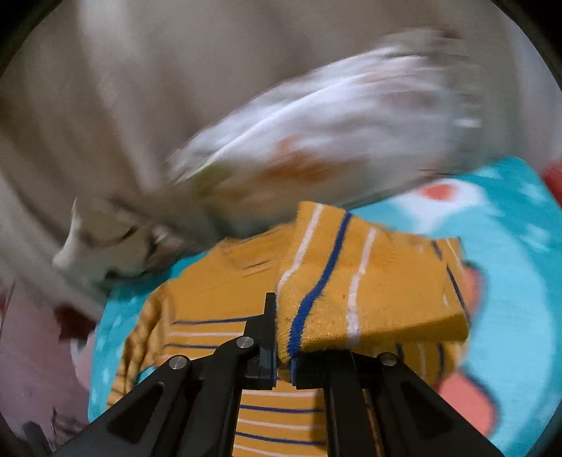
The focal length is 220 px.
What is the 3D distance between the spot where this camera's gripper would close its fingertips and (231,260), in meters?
0.253

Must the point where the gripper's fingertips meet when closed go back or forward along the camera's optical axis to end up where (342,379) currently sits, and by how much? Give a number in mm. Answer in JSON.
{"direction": "back", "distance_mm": 71}

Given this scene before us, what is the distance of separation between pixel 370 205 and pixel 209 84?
294 mm

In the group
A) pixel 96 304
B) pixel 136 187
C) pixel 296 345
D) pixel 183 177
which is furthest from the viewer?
pixel 96 304

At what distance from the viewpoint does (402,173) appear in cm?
26.3

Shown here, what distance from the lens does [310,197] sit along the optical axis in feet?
0.996

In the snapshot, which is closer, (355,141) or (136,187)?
(355,141)

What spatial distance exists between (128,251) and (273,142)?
1.134 ft

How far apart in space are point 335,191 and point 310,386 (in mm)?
269

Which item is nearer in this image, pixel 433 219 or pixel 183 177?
pixel 433 219

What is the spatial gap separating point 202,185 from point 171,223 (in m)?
0.184

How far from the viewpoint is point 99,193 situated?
0.319 meters

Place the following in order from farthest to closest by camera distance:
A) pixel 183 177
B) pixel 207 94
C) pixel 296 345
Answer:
1. pixel 183 177
2. pixel 207 94
3. pixel 296 345

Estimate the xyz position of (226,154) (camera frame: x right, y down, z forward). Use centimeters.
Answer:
(-6.6, -11.3, 26.0)

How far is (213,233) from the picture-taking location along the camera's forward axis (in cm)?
45.2

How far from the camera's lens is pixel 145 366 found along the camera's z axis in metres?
0.311

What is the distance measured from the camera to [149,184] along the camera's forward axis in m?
0.337

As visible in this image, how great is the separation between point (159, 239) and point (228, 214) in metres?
0.184

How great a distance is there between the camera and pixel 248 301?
0.974 feet

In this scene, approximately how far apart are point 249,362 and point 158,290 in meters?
0.399

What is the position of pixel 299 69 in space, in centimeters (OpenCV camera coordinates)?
(2.8, -21.8, 21.0)

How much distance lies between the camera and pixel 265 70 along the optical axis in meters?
0.209

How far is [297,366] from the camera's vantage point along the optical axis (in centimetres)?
7.1

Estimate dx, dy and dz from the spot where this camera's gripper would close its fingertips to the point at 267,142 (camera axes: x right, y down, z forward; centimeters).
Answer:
(-1.3, -15.7, 11.6)

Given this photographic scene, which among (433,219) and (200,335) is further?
(200,335)

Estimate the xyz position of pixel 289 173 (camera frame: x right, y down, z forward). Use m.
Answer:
(0.016, -0.087, 0.268)

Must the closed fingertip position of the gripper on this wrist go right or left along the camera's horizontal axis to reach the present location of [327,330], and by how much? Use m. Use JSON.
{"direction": "right", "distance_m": 0.019}
